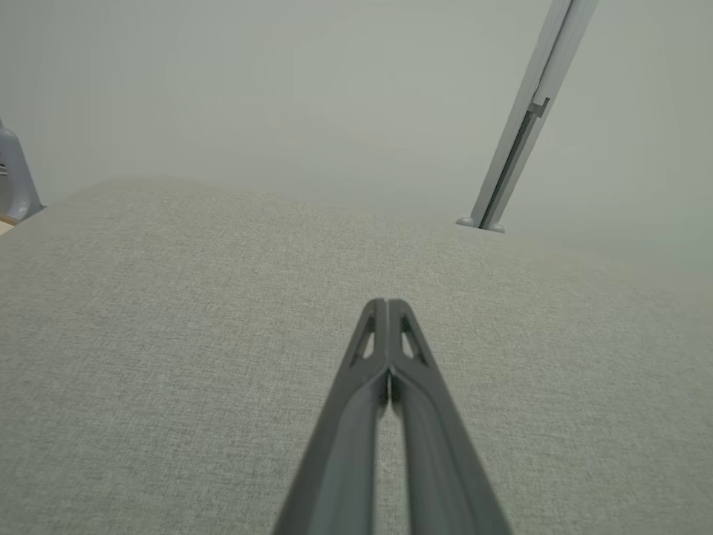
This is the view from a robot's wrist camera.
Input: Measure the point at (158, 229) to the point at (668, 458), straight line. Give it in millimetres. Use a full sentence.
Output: A string stretched from the point at (158, 229) to the point at (668, 458) would measure 449 millimetres.
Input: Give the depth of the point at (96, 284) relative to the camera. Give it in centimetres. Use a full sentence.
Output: The point at (96, 284) lies at roughly 28.0 centimetres from the camera.
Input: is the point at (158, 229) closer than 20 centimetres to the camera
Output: nope
